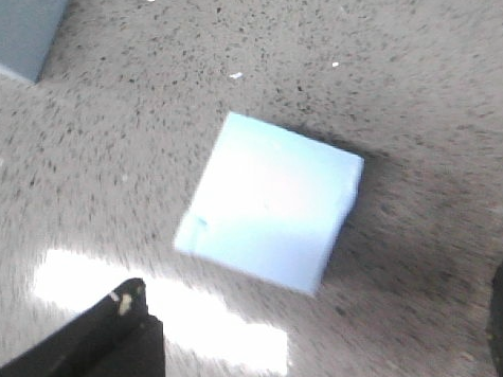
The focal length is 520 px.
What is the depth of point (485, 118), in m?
0.277
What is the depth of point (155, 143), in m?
0.273
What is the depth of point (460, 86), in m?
0.279
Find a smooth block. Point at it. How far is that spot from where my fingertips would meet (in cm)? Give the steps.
Where the fingertips would meet: pixel (325, 312), depth: about 11.7 cm
Smooth block: pixel (276, 192), depth: about 20.9 cm
Forward = object depth - fingertip depth = 20.9 - 11.7 = 9.2 cm
Right of the fingertips: about -1.7 cm
Down from the fingertips: about -2.3 cm
Total distance = sqrt(forward^2 + right^2 + down^2) = sqrt(9.2^2 + (-1.7)^2 + (-2.3)^2) = 9.6 cm
